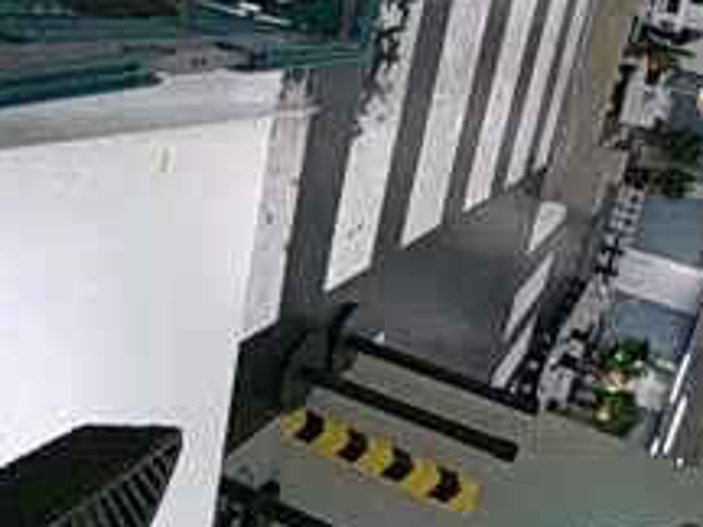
### Compute the depth of the spot at (685,317) in camera coordinates. (in m) Leave out the unit.
13.03

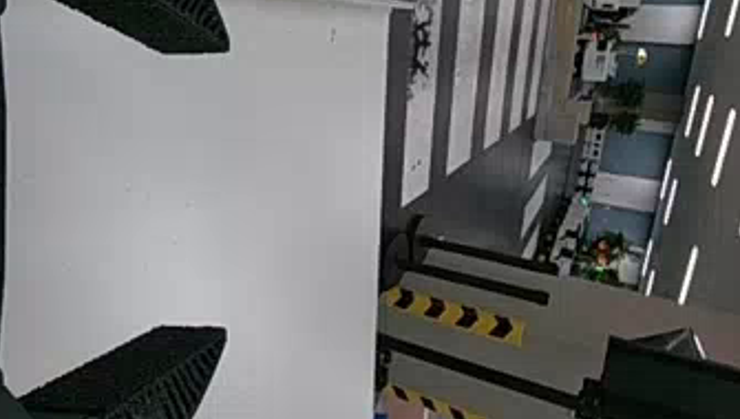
### Compute the depth of the spot at (484,226) in camera coordinates. (in m) Leave out the unit.
4.80

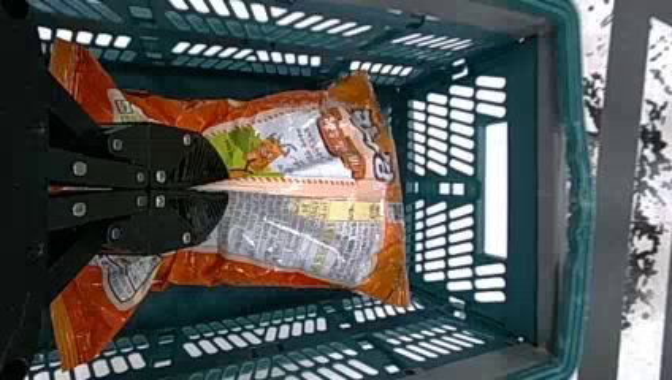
### Compute the depth of the spot at (601,219) in camera coordinates. (in m) Leave out the unit.
1.68

